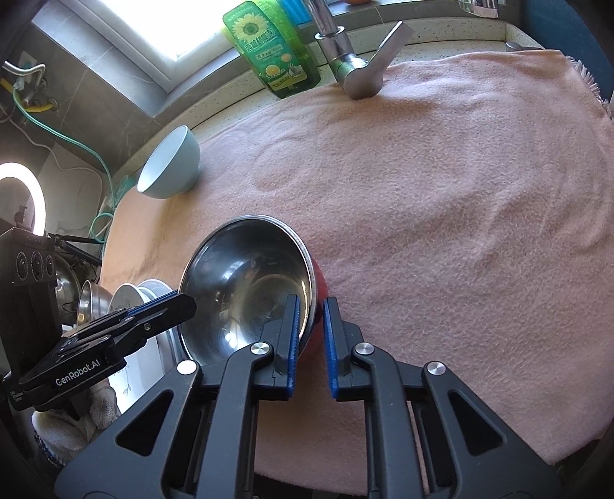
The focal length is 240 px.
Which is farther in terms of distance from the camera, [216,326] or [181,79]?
[181,79]

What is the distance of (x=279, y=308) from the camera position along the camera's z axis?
15.8 cm

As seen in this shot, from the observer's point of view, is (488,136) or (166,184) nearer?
(488,136)

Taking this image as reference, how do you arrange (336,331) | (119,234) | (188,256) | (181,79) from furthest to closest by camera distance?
1. (181,79)
2. (119,234)
3. (188,256)
4. (336,331)

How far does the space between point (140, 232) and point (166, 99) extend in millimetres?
350

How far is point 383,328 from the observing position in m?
0.14

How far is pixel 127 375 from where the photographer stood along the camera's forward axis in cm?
19.9

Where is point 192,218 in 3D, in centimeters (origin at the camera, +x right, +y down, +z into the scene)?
(-13.5, -3.0, 25.6)

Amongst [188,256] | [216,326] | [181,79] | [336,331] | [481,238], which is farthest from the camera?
[181,79]

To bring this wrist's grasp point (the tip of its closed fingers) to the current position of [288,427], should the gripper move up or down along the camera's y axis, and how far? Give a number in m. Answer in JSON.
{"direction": "down", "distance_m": 0.102}

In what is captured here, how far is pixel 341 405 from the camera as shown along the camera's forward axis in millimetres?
133

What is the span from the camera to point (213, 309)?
0.16 meters

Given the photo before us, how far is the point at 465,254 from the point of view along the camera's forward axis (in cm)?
13.0

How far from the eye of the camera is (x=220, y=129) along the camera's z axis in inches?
14.79

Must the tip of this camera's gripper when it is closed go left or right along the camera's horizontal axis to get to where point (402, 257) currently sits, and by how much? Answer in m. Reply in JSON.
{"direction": "right", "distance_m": 0.062}

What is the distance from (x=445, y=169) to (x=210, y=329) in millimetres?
211

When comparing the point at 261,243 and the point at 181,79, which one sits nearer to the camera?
the point at 261,243

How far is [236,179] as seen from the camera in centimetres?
24.4

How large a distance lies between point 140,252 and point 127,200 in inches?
8.11

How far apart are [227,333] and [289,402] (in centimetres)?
7.0

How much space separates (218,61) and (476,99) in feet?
1.50

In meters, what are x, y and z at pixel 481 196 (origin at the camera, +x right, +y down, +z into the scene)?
(0.124, -0.034, 0.133)

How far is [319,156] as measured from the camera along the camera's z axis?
0.674 ft

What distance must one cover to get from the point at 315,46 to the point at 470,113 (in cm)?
27.7

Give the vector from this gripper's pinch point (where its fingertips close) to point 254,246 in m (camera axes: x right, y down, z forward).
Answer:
(-0.038, -0.035, 0.033)

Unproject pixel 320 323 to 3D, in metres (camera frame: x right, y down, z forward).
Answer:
(0.006, 0.040, 0.116)

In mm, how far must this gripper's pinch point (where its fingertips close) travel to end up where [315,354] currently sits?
46
